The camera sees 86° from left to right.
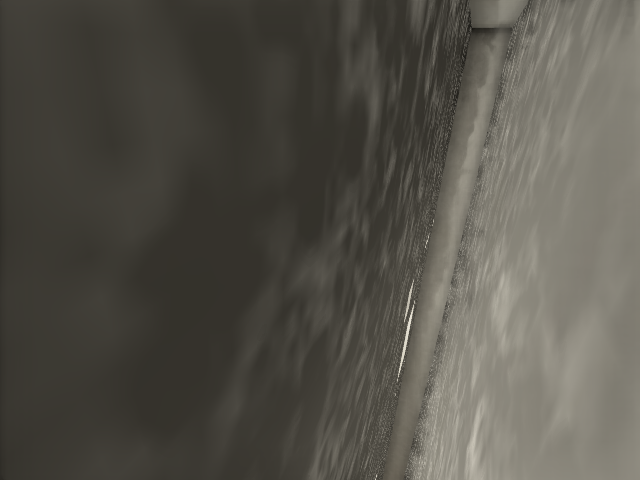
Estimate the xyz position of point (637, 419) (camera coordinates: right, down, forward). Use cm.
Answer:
(9.7, 5.5, 10.5)

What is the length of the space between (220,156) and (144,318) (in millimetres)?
41

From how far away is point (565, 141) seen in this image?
0.24 m

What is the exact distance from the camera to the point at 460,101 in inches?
48.02

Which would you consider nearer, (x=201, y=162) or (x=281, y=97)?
(x=201, y=162)

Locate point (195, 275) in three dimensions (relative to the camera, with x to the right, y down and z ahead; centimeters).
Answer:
(-3.0, 0.9, 8.3)

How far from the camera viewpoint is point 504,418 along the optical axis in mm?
245

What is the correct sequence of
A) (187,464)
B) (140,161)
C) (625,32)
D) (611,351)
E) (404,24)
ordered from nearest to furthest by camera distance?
1. (140,161)
2. (187,464)
3. (611,351)
4. (625,32)
5. (404,24)

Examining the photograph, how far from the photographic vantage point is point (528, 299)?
249 mm

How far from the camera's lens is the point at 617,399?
11.7 cm

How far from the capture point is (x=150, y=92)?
62 mm

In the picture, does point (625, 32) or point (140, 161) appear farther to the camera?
point (625, 32)

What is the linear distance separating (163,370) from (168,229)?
0.111ft

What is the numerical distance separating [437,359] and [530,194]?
3.495 ft

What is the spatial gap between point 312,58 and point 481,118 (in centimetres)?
129.4

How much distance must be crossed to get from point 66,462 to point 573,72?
35.4 centimetres

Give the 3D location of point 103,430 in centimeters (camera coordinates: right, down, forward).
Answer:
(-4.3, 3.8, 6.7)

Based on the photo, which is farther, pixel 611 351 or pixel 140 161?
pixel 611 351

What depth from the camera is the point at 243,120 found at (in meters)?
0.09

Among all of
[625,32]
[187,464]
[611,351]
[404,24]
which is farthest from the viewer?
[404,24]

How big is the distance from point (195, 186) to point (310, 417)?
0.602 ft

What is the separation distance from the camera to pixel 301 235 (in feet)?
0.46

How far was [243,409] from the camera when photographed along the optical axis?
123 millimetres
